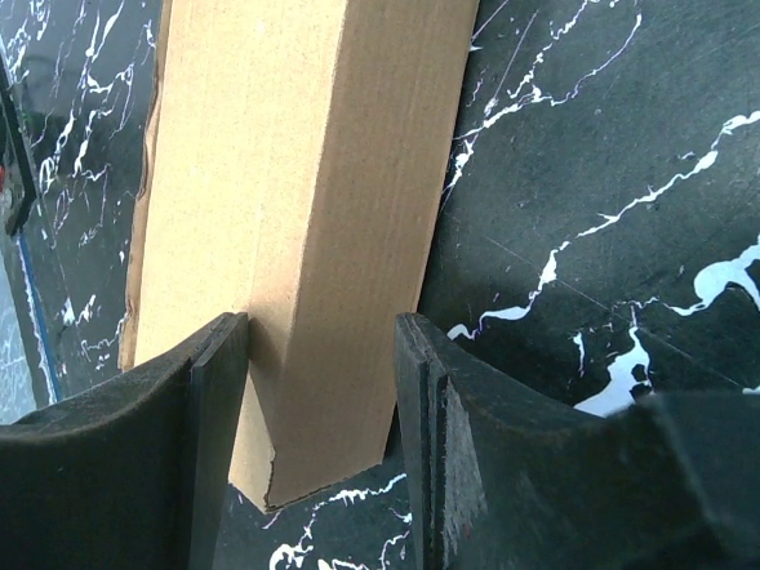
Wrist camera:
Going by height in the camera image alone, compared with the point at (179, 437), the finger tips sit higher.
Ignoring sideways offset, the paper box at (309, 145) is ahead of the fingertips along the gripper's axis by 23 millimeters.
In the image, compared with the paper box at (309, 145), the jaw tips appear lower.
